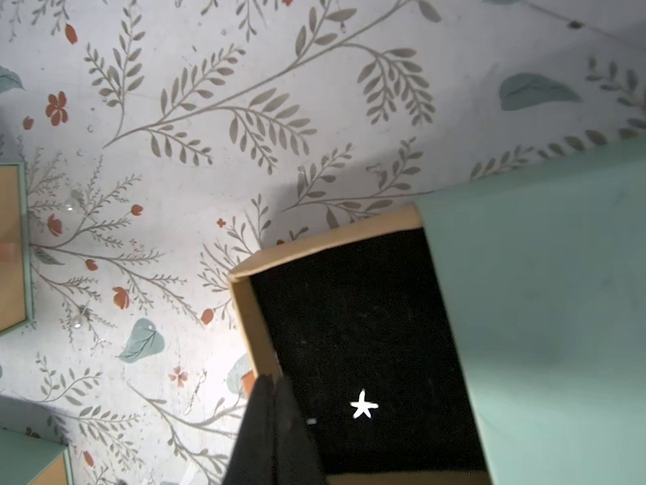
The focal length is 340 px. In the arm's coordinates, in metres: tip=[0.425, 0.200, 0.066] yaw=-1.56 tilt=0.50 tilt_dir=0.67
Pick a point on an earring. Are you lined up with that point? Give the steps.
Earring: at (364, 403)
Where the gripper would land: (309, 340)
Error right in the image ≈ 0.021 m
Error up in the image ≈ -0.020 m
Image right, in the arm's axes = (cos(yaw), sin(yaw)) = (cos(-1.56), sin(-1.56)) = (0.011, -1.000)
Image up, in the arm's axes = (-sin(yaw), cos(yaw)) = (1.000, 0.011)
Move = error right × image right + error up × image up = 0.021 × (0.011, -1.000) + (-0.020) × (1.000, 0.011) = (-0.020, -0.021) m
Goal = tip + move = (0.425, 0.200) + (-0.020, -0.021) = (0.405, 0.179) m
Length of the move = √((-0.020)² + (-0.021)²) = 0.029 m
Lined up (within 0.02 m)? 0.029 ≥ 0.02, so no
